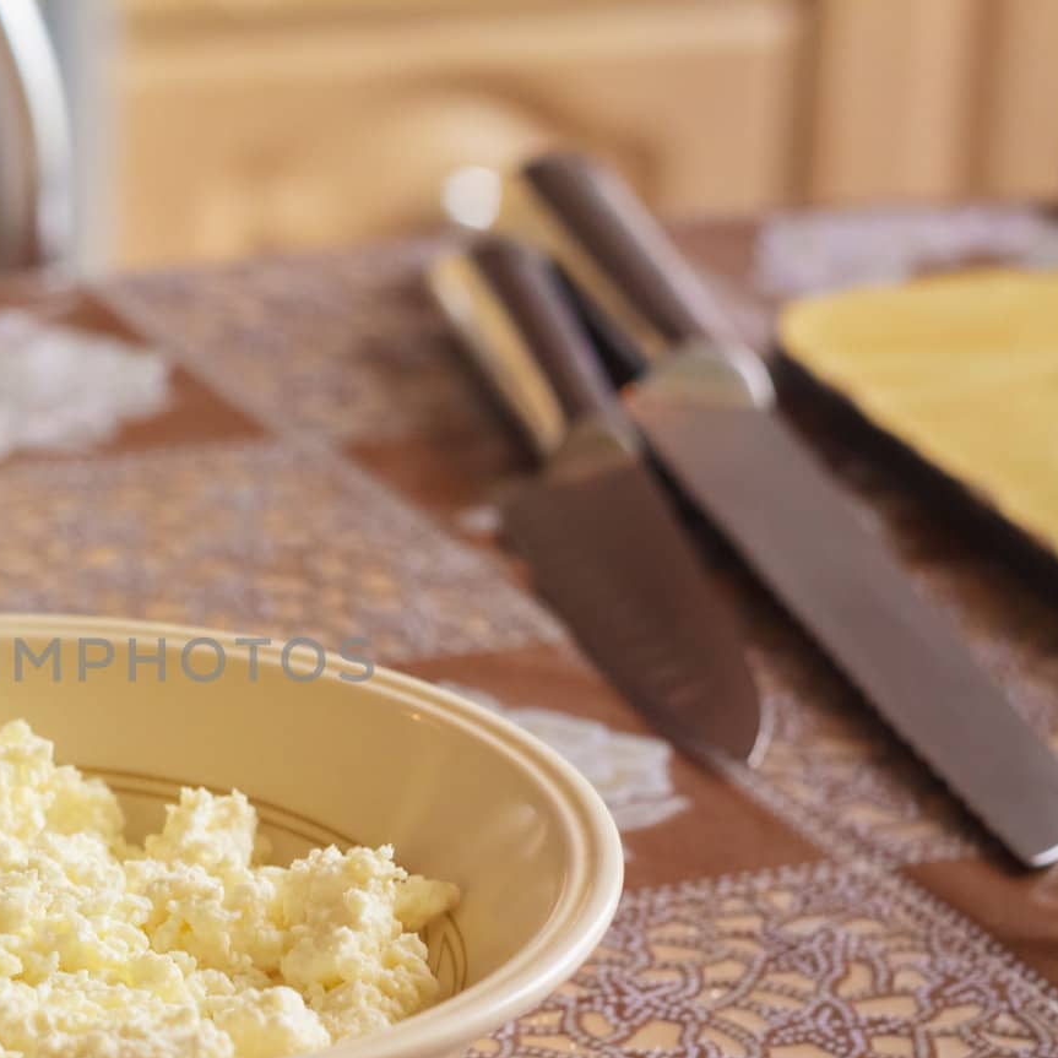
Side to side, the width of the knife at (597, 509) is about 3.2 centimeters.
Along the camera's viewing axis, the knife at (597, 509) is 71.5 centimeters out.
